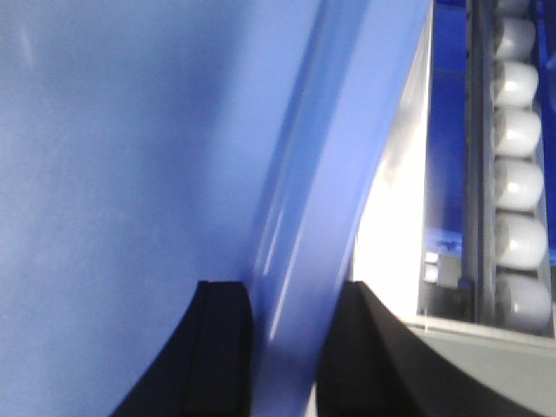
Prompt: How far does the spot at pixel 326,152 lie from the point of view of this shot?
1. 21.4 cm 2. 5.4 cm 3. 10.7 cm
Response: 3. 10.7 cm

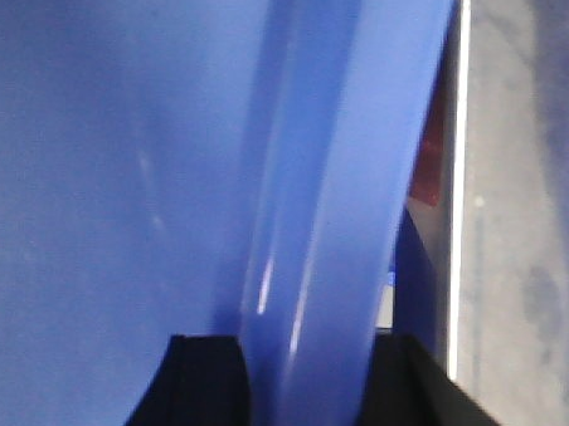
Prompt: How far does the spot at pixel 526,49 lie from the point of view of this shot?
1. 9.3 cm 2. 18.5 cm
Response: 2. 18.5 cm

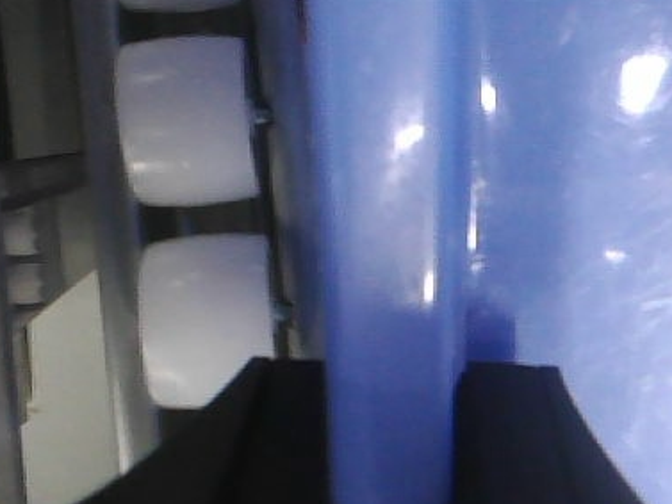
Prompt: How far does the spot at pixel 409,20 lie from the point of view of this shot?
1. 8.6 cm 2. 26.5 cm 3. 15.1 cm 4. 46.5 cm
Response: 1. 8.6 cm

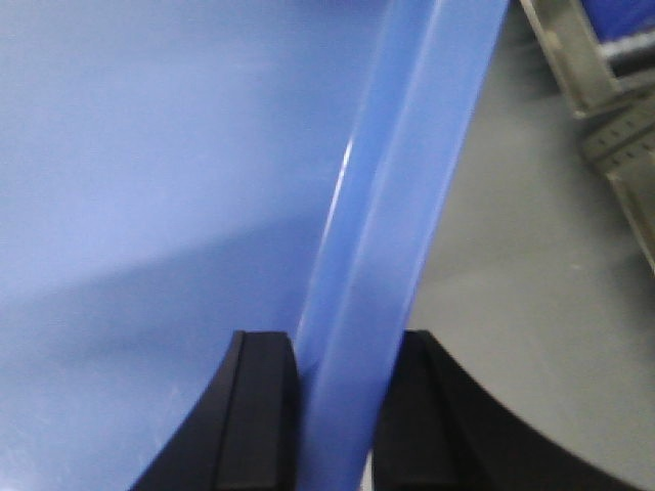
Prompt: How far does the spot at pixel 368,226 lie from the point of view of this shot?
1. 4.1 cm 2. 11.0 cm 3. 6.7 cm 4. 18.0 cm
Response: 2. 11.0 cm

